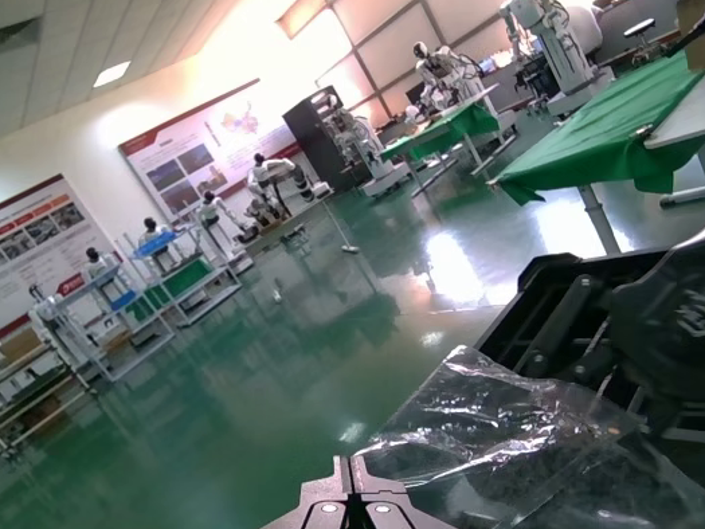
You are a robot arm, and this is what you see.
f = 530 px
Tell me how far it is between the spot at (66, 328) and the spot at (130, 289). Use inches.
Roughly 31 inches.
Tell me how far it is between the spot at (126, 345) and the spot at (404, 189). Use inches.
Roughly 147 inches.
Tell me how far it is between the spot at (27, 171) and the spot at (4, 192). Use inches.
Roughly 15 inches.
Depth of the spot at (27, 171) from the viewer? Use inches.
Roughly 249 inches.
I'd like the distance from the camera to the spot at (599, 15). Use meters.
Looks like 5.37 meters.
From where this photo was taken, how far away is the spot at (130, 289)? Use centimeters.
It's about 579 centimeters away.
